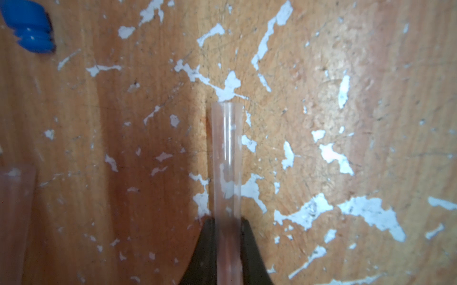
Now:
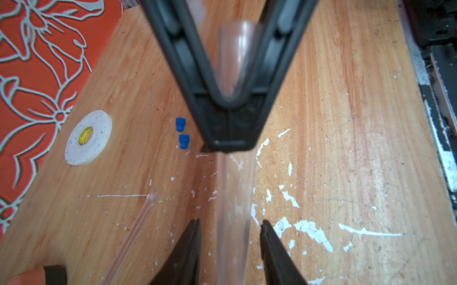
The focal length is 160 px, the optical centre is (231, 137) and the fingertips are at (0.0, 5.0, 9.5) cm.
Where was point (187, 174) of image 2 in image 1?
[82, 121]
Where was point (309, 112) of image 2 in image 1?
out of view
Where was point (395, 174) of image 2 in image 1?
out of view
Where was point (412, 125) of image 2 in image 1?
out of view
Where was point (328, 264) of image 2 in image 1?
[392, 258]
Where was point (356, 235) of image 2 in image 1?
[455, 213]
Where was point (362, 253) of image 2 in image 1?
[455, 238]
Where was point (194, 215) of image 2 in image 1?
[128, 205]
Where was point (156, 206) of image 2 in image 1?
[37, 195]
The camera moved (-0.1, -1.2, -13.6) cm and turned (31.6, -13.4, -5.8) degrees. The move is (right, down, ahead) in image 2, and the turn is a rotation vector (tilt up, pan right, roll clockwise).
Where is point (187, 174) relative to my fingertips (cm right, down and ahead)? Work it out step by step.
In image 1: (82, 121)
Lens distortion: small
Without the rotation = (82, 121) rotated by (-31.6, 13.4, 5.8) degrees = (131, 197)
Parallax in x = 131 − 187 = -56 px
Pixels from centre = 131 − 231 = -100 px
Depth = (focal length × move right − pixels from centre × move ahead) / parallax = (160 × (-0.1) − (-100) × (-13.6)) / (-56) = (-16 − 1360) / (-56) = -1376 / (-56) = 24.6 cm
Right of the camera ≈ -6.8 cm
Down from the camera ≈ 5.3 cm
Offset = (right, down, depth) − fingertips = (-6.8, 5.3, 24.6) − (0.0, 5.0, 9.5) = (-6.8, 0.3, 15.1) cm
Between the fingers? no
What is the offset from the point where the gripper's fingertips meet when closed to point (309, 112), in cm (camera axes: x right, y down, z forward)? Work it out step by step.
In image 1: out of view, so can't triangulate
Depth ≈ 21.6 cm
Right of the camera ≈ 10.6 cm
Down from the camera ≈ -3.2 cm
Offset = (right, down, depth) − fingertips = (10.6, -3.2, 21.6) − (0.0, 5.0, 9.5) = (10.6, -8.2, 12.1) cm
Between the fingers? no
